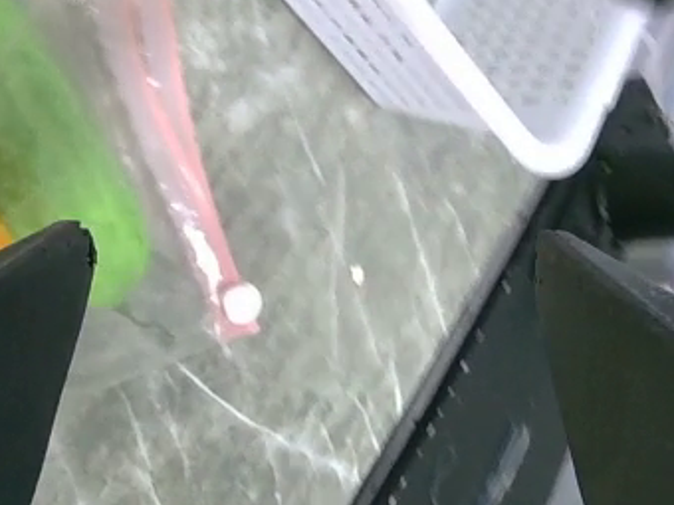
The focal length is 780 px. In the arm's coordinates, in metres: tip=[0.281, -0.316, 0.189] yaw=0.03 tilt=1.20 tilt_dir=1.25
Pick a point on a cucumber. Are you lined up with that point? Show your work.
Cucumber: pixel (30, 143)
Where the gripper would land if lowered vertically: (8, 265)
Offset right in the image: about -0.009 m (measured parallel to the ground, though from here the point appears right of the landing spot)
Offset up in the image: about 0.038 m
Image right, in the arm's axes = (cos(yaw), sin(yaw)) = (cos(0.03), sin(0.03)) = (1.000, 0.030)
Image up, in the arm's axes = (-sin(yaw), cos(yaw)) = (-0.030, 1.000)
Move = offset right * image right + offset up * image up = -0.009 * (1.000, 0.030) + 0.038 * (-0.030, 1.000) = (-0.010, 0.038) m
Goal = tip + move = (0.281, -0.316) + (-0.010, 0.038) = (0.271, -0.278) m
Length of the move = sqrt((-0.010)^2 + 0.038^2) = 0.039 m
Lined up (within 0.02 m)? 0.039 >= 0.02, so no
